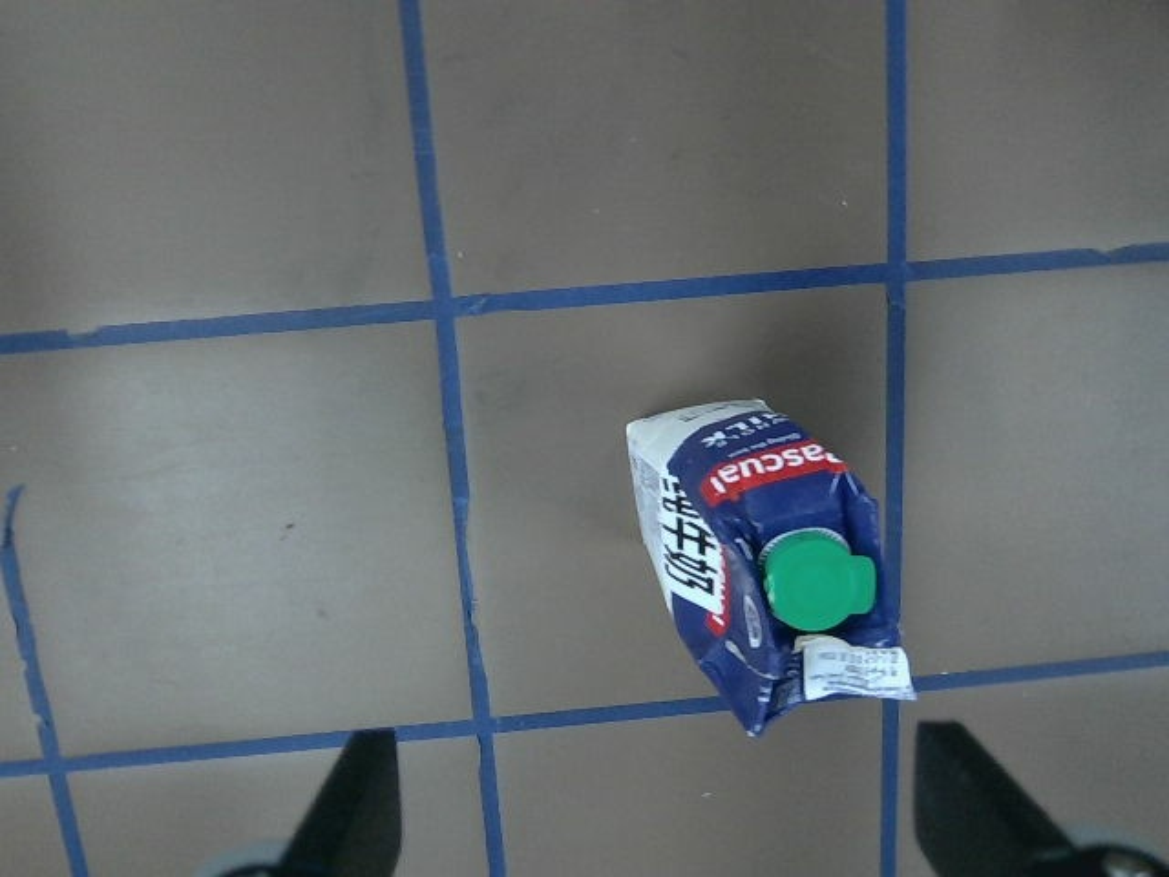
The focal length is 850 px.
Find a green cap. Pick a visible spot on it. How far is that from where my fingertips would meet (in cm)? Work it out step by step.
Where the fingertips would meet: at (650, 744), depth ≈ 16.0 cm
Green cap: at (817, 583), depth ≈ 27.4 cm
Forward = object depth - fingertip depth = 27.4 - 16.0 = 11.4 cm
Right of the fingertips ≈ 6.2 cm
Down from the fingertips ≈ -1.1 cm
Distance = √(forward² + right² + down²) = √(11.4² + 6.2² + (-1.1)²) = 13.0 cm
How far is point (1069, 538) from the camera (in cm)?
48.3
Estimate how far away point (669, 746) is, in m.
0.50
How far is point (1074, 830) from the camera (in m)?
0.53
